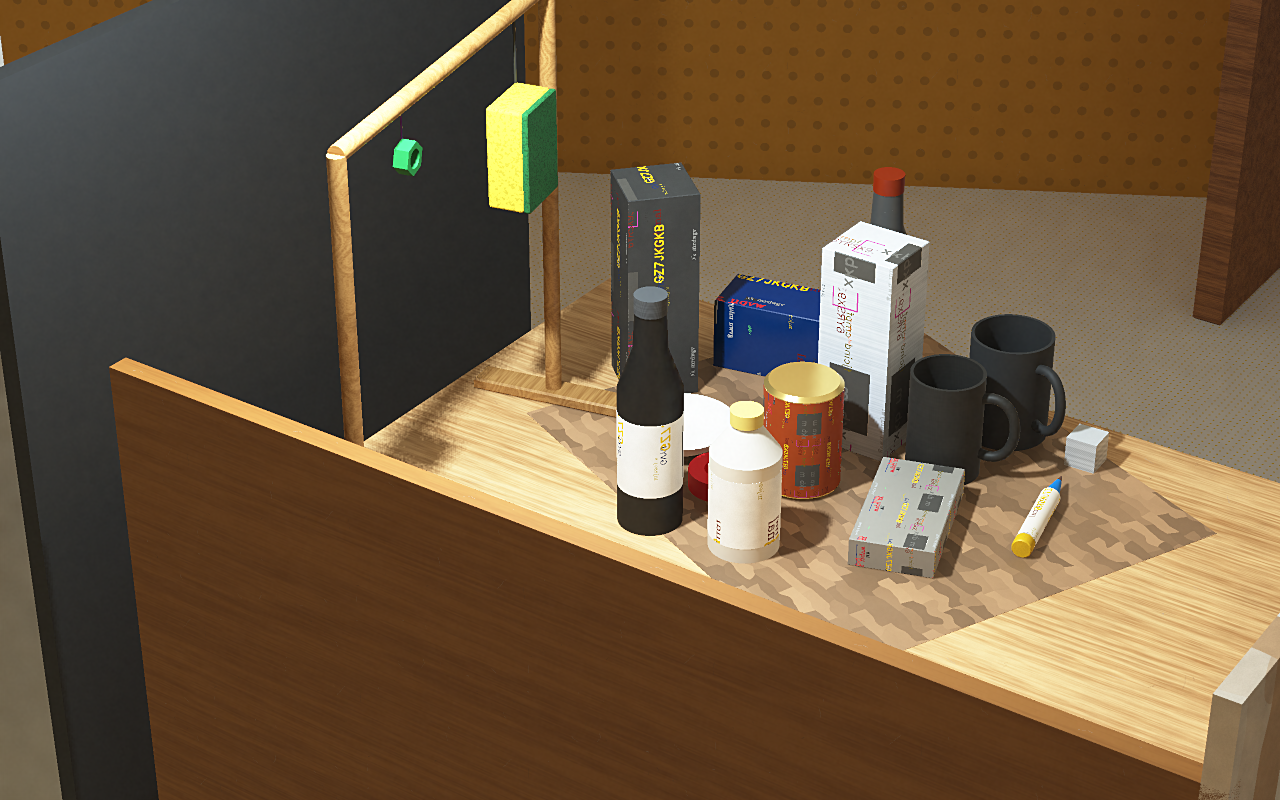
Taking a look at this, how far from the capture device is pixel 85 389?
7.723ft

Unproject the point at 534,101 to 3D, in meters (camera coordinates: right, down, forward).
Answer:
(-0.093, -0.264, 2.321)

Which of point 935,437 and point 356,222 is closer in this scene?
point 935,437

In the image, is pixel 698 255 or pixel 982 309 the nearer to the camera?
pixel 698 255

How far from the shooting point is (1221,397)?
4432mm

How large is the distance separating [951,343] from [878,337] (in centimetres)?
219.5

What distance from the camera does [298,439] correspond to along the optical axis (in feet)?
6.883

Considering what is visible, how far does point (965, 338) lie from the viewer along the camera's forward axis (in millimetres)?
4611

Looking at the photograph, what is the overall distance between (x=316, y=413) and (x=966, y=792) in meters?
1.018

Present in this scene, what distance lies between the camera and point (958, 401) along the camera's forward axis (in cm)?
240.0

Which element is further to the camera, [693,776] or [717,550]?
[717,550]

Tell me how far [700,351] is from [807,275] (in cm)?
216.6

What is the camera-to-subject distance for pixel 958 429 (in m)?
2.416

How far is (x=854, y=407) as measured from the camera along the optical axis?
2477 millimetres

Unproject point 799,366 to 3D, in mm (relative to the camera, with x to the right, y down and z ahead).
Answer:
(147, -31, 2421)

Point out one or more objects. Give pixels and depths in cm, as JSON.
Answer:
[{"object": "mug", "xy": [1018, 377], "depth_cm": 246.3}, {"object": "sponge", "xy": [522, 148], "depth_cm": 231.2}]

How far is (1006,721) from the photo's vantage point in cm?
179.4

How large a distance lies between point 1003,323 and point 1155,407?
1.954m
